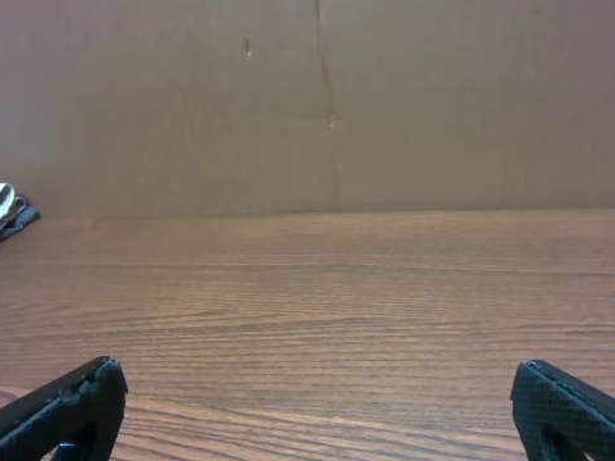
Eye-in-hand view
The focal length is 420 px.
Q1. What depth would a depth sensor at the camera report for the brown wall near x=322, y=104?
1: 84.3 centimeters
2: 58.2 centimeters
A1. 2: 58.2 centimeters

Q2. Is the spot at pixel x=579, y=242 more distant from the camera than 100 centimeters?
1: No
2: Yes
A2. 1: No

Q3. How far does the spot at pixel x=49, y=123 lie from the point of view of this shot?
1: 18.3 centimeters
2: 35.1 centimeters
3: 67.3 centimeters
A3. 3: 67.3 centimeters

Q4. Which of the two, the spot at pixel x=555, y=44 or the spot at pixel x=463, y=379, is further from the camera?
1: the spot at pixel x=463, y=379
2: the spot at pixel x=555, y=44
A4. 2: the spot at pixel x=555, y=44

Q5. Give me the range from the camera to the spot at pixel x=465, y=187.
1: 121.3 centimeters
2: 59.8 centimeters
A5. 2: 59.8 centimeters

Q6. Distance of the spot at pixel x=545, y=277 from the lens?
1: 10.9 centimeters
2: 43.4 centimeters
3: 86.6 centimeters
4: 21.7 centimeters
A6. 2: 43.4 centimeters

